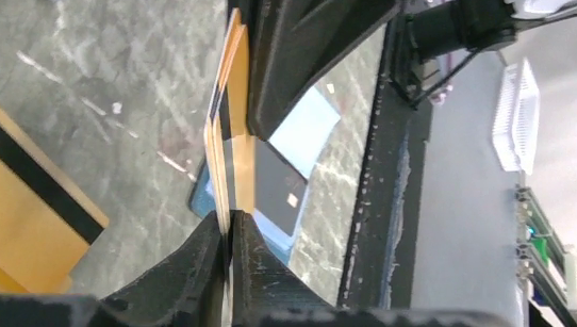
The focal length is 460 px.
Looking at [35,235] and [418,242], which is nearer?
[35,235]

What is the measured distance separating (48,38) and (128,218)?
0.111 meters

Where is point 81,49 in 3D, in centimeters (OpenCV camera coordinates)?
(-12.1, -6.7, 25.9)

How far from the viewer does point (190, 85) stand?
31.9cm

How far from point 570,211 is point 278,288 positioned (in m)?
2.084

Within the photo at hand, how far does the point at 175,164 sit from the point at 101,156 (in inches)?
2.07

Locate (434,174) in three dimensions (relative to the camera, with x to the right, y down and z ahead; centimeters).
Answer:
(19.2, 1.4, 62.7)

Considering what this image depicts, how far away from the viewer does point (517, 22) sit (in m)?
0.532

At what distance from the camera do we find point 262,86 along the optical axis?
0.478ft

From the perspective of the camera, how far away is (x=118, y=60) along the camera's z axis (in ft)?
0.911

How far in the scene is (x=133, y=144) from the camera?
27.6 cm

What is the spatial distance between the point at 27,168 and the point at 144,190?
0.074 meters

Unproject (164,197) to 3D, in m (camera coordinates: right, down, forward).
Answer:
(-0.079, 0.022, 0.287)

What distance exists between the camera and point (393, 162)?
21.23 inches

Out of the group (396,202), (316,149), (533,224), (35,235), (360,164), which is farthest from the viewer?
(533,224)

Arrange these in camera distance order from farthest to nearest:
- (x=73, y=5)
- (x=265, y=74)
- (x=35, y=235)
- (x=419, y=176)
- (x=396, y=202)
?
(x=419, y=176) → (x=396, y=202) → (x=73, y=5) → (x=35, y=235) → (x=265, y=74)

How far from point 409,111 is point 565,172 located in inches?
51.26

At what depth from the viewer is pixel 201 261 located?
97mm

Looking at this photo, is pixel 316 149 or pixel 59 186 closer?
pixel 59 186

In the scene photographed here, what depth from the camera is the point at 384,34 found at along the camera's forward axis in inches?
23.35

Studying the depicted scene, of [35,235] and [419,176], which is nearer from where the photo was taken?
[35,235]

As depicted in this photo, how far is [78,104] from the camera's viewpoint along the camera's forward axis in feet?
0.826

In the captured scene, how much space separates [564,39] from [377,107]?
0.860 m
